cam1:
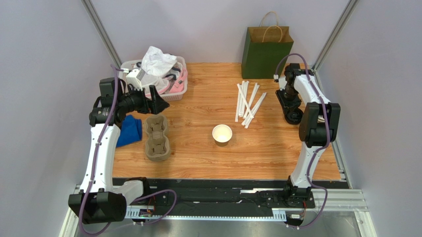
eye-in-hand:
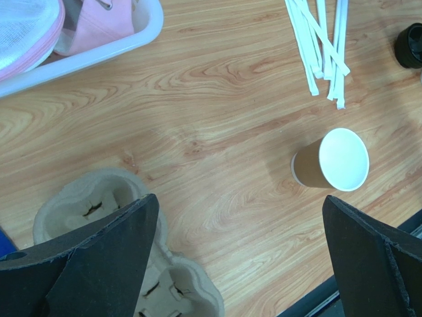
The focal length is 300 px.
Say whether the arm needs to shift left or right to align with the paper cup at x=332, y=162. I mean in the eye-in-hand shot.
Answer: The answer is right.
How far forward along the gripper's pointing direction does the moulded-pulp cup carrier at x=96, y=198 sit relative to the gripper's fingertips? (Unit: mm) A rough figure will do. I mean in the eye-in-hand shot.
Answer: Looks like 88 millimeters.
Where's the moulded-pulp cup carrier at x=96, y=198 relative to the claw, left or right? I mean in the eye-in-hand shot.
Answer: left
